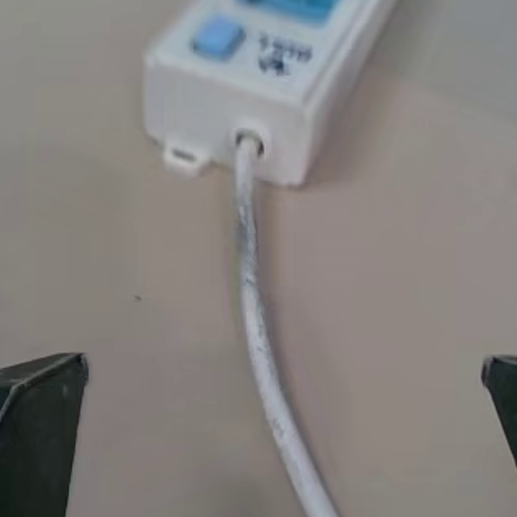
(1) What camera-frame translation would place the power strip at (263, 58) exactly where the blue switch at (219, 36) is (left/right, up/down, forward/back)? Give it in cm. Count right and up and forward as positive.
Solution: (-1.5, 0.7, -0.1)
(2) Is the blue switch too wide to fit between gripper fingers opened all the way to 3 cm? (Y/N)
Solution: N
